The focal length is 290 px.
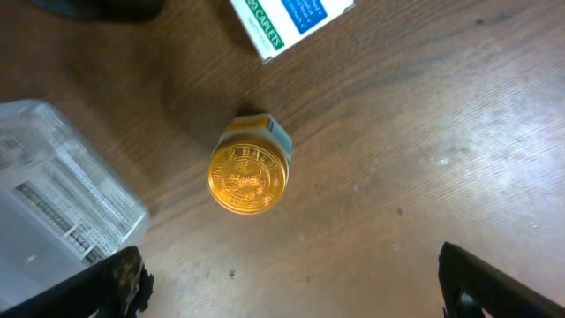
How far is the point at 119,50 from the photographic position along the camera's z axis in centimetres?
16.8

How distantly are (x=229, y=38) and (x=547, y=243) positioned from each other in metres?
0.262

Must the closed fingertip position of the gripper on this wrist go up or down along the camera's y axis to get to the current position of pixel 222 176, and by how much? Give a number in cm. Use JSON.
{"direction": "up", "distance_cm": 2.6}

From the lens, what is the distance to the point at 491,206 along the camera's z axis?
19.6cm

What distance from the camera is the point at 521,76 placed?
0.162 metres

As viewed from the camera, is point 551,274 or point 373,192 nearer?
point 373,192

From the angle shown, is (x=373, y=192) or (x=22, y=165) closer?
(x=22, y=165)

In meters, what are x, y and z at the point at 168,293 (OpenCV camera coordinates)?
(-0.097, 0.118, 0.246)

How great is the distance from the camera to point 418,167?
0.188 m

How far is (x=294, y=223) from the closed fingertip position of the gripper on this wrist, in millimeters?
117

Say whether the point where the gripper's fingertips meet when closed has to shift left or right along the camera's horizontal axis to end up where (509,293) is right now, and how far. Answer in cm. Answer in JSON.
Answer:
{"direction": "right", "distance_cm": 5.3}

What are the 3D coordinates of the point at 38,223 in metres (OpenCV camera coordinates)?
(-0.115, 0.031, 0.135)

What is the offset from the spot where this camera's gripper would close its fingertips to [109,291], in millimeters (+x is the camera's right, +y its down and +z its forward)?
(-46, 2, -17)

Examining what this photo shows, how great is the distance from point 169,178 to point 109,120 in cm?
5.4

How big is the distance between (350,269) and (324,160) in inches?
3.83

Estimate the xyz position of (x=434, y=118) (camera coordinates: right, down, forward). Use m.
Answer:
(0.095, -0.024, 0.174)

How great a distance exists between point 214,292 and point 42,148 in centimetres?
16.6

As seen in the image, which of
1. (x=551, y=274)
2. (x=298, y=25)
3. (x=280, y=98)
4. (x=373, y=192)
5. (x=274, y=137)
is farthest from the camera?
(x=551, y=274)

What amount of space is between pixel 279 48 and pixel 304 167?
0.083m

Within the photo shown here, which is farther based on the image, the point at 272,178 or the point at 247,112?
the point at 247,112

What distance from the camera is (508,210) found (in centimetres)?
19.7

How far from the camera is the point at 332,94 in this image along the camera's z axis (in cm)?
17.2

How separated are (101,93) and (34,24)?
4.9 centimetres

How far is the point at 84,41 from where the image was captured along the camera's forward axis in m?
0.167

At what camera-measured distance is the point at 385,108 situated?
0.569ft

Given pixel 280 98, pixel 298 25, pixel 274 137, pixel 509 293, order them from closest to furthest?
pixel 509 293 → pixel 298 25 → pixel 274 137 → pixel 280 98

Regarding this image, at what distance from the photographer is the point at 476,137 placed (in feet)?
0.583
